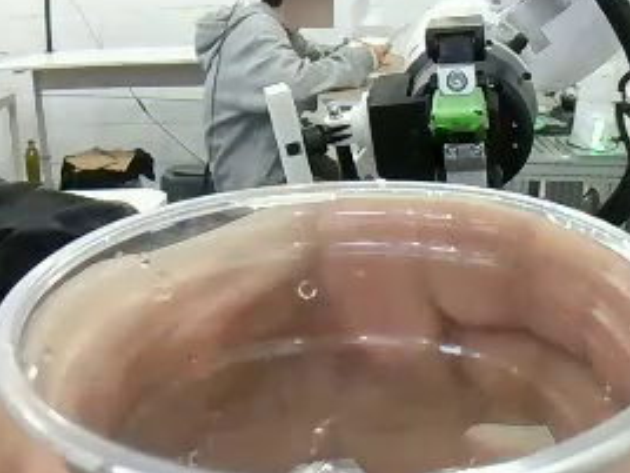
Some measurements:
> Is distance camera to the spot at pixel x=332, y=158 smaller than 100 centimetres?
Yes.
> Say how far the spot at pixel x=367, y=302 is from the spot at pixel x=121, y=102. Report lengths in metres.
3.445
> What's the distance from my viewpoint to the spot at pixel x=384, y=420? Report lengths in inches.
5.7
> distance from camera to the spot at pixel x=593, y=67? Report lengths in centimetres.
54.9
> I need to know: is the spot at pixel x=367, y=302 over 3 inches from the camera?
Yes.
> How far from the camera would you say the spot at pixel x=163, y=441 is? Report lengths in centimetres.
13.0
